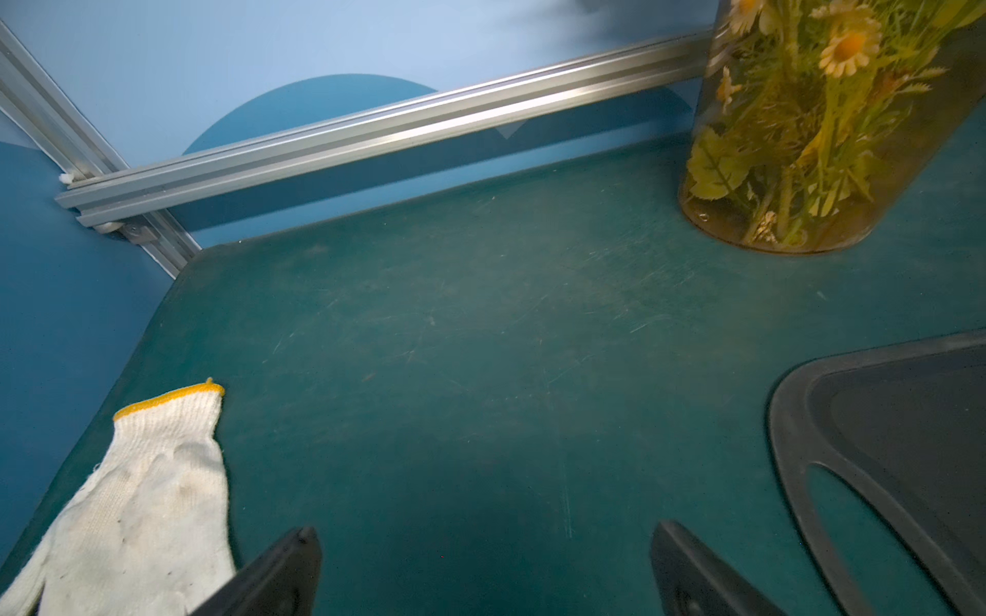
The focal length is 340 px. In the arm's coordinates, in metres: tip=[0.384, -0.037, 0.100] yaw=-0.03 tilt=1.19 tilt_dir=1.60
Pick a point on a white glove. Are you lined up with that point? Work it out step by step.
White glove: at (131, 553)
Going straight down, the gripper lands at: (515, 572)
Error right in the image: about -0.206 m
Error up in the image: about 0.011 m
Image right, in the arm's axes = (cos(yaw), sin(yaw)) = (cos(-0.03), sin(-0.03)) = (1.000, -0.030)
Image up, in the arm's axes = (-sin(yaw), cos(yaw)) = (0.030, 1.000)
Move = error right * image right + error up * image up = -0.206 * (1.000, -0.030) + 0.011 * (0.030, 1.000) = (-0.206, 0.017) m
New position = tip + move = (0.384, -0.037) + (-0.206, 0.017) = (0.178, -0.020) m
Length of the move = sqrt((-0.206)^2 + 0.017^2) = 0.207 m
Lined up (within 0.02 m)? 0.207 >= 0.02, so no
